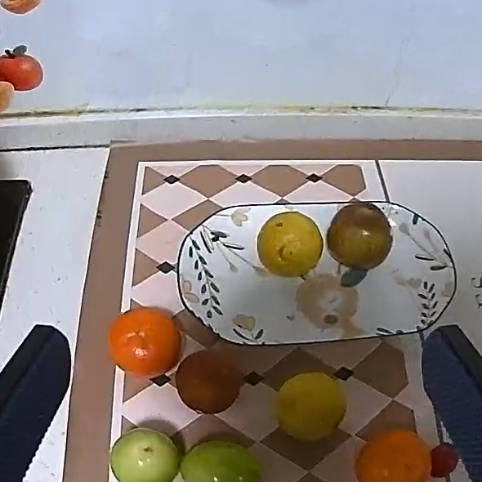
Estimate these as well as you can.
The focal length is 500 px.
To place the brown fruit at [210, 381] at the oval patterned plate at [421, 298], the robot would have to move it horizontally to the right in the image.
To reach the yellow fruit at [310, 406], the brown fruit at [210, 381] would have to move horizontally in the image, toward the right.
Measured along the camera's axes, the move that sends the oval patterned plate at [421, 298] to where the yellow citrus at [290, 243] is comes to 133 millimeters to the left, 59 millimeters up and 15 millimeters back.
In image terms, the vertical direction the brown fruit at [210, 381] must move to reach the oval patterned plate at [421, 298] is up.
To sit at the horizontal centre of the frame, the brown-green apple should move left.
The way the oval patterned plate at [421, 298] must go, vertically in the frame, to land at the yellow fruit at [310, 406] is down.
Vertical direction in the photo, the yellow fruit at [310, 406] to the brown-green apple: up.
